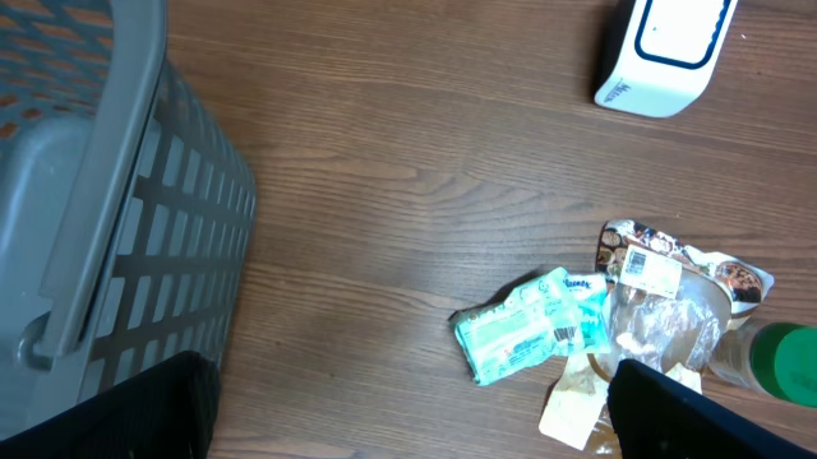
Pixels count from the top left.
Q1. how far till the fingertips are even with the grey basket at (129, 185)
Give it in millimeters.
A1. 79 millimeters

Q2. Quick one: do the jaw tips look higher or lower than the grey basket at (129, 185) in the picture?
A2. Lower

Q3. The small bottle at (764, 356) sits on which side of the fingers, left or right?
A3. Right

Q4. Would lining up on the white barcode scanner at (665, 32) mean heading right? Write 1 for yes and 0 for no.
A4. 1

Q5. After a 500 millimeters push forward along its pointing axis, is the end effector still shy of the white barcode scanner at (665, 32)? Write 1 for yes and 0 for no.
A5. 0

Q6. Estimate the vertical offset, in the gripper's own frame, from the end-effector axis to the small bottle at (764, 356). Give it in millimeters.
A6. Down by 179 millimeters

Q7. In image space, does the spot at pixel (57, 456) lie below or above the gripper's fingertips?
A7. Below

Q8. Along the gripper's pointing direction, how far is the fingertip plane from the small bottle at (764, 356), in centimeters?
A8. 19.8 centimeters

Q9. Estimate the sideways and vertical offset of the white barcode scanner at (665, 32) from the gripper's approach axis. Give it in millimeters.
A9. Right by 233 millimeters; up by 70 millimeters

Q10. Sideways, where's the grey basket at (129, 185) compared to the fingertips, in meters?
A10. Left by 0.107 meters

